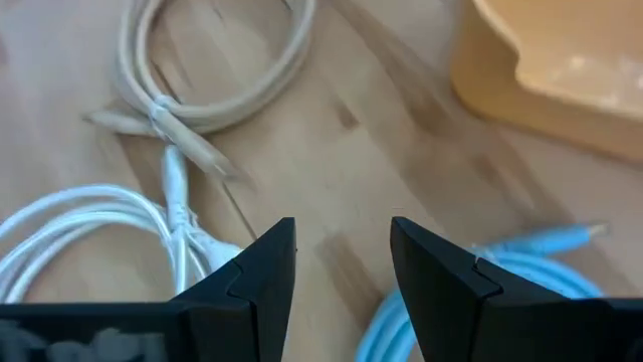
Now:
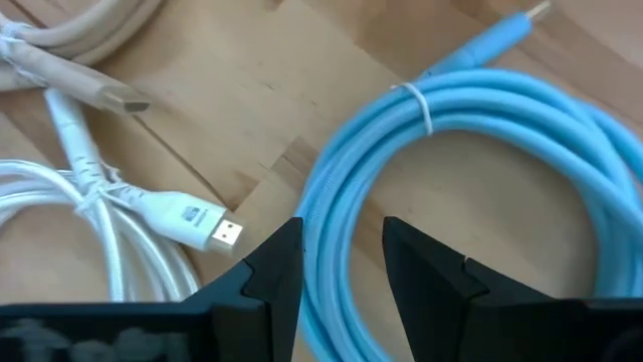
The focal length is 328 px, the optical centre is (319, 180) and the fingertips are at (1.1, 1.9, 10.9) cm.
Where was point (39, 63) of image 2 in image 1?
[175, 130]
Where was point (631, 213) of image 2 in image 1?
out of view
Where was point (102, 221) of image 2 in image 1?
[180, 256]
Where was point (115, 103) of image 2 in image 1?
[218, 172]
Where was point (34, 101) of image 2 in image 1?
[153, 150]
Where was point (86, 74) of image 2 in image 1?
[205, 147]
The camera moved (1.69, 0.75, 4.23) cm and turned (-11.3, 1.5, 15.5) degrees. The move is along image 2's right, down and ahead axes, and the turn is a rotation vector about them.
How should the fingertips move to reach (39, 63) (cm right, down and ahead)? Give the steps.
Match in image 1: (175, 130)
Lens distortion: small
Without the rotation = (175, 130) rotated by (11.3, -1.5, -15.5) degrees = (141, 105)
Parallax in x = 141 - 39 = 102 px
Pixels from centre = 141 - 319 = -178 px
Depth = (focal length * move right - pixels from centre * move ahead) / parallax = (328 * 1.69 - (-178) * 4.23) / 102 = (554.32 - (-752.94)) / 102 = 1307.26 / 102 = 12.8 cm
Right of the camera ≈ -11.1 cm
Down from the camera ≈ -4.6 cm
From the fingertips = (right, down, depth) - fingertips = (-11.1, -4.6, 12.8) - (1.1, 1.9, 10.9) = (-12.2, -6.5, 1.9) cm
If I closed now, would that point be between the fingertips? no
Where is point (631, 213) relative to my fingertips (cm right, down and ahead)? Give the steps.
Match in image 1: out of view, so can't triangulate
Depth ≈ 10.3 cm
Right of the camera = (x - centre x) * depth / focal length = (631 - 319) * 10.3 / 328 = 9.8 cm
Down from the camera = (y - centre y) * depth / focal length = (213 - 180) * 10.3 / 328 = 1.0 cm
From the fingertips = (right, down, depth) - fingertips = (9.8, 1.0, 10.3) - (1.1, 1.9, 10.9) = (8.7, -0.9, -0.6) cm
If I closed now, would that point be between the fingertips? no
